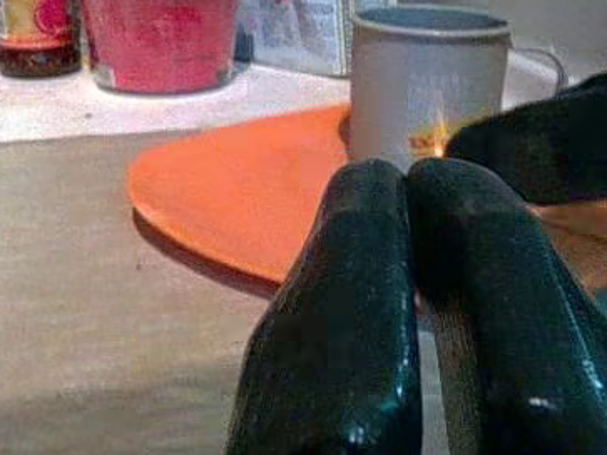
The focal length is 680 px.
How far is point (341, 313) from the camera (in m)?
0.062
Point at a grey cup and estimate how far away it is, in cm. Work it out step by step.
Position in the image: (427, 61)
Opposite edges: (351, 85), (501, 90)
Size in the image = √((501 − 351)² + (90 − 85)²) = 150 px
True size ≈ 7.0 cm
Depth = focal length × true size ÷ size in the image = 680 × 7.0 ÷ 150 = 31.7 cm
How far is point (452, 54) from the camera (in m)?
0.295
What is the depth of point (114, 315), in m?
0.223
